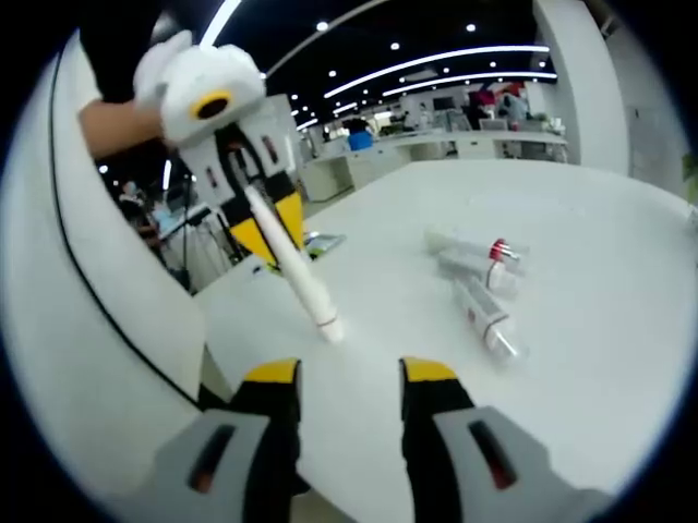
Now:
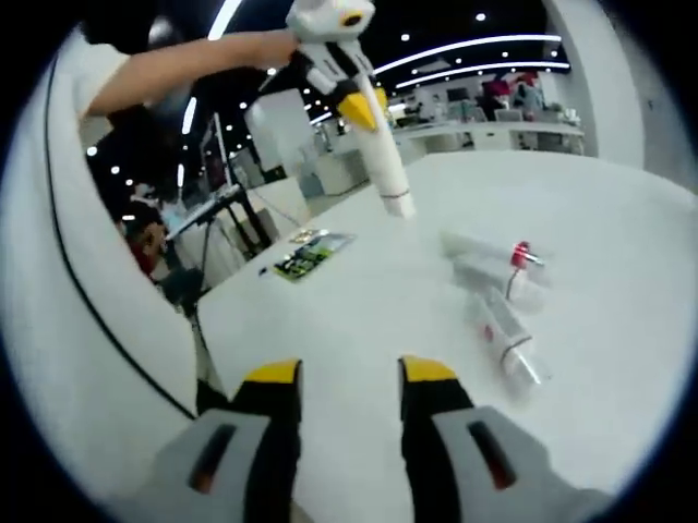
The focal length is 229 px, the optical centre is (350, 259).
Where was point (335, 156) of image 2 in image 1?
[320, 163]
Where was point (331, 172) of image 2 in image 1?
[316, 179]
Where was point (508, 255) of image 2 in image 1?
[487, 251]
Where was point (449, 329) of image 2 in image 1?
[436, 315]
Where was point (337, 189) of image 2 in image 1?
[322, 195]
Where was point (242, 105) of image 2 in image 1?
hidden
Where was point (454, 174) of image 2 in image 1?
[438, 181]
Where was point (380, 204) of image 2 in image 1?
[368, 207]
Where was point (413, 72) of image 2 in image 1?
[401, 80]
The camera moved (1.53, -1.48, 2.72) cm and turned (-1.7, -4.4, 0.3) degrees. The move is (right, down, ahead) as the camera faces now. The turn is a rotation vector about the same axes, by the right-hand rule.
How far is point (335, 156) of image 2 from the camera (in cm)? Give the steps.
Same point in image 1: (320, 163)
Lens distortion: too large to triangulate
Depth by eye ≈ 352.1 cm
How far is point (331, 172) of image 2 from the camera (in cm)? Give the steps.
Same point in image 1: (316, 179)
Lens distortion: small
Without the rotation = (316, 179) rotated by (1.7, 4.4, -0.3) degrees = (333, 172)
Disparity in x = 333 - 331 = 2 px, too small to triangulate
Depth by eye ≈ 367.8 cm
